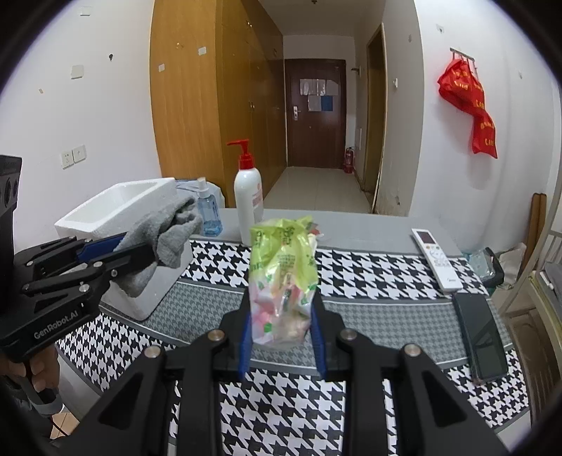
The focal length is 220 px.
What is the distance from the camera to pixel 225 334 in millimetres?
77

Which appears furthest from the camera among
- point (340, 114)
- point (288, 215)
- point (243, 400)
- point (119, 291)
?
point (340, 114)

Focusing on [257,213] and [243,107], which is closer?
[257,213]

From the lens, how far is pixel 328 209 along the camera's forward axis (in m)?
2.228

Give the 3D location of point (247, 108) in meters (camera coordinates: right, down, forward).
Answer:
(-0.300, -1.162, 1.653)

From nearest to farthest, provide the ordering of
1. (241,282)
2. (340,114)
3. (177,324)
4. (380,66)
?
(177,324), (241,282), (380,66), (340,114)

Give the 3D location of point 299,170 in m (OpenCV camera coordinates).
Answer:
(0.307, -1.161, 3.540)

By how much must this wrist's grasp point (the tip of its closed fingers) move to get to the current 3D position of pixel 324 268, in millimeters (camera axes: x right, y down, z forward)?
(70, 13, 223)

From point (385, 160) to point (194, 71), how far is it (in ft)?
5.556

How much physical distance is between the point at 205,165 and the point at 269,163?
1319mm

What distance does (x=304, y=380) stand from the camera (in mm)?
195

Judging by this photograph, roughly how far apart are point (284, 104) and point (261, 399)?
384.5 centimetres

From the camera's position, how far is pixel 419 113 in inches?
35.65

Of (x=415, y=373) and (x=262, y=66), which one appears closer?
(x=415, y=373)

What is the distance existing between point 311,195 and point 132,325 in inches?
97.05

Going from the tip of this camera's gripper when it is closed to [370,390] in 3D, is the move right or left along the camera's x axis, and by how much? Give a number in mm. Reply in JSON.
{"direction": "right", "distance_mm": 25}

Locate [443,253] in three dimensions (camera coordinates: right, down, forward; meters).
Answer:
(0.315, 0.029, 0.333)

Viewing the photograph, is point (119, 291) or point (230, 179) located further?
point (230, 179)

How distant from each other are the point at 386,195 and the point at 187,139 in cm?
164.7

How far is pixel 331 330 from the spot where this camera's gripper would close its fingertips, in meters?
0.049

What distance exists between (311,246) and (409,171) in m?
1.387

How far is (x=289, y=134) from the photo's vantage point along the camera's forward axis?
343.4 cm

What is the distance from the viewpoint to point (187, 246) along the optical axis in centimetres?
36.0

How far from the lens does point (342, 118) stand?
10.193 ft

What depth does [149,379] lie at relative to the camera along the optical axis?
0.049m

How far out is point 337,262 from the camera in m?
0.363

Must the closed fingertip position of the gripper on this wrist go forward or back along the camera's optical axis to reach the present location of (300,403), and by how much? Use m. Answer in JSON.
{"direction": "forward", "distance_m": 0.042}
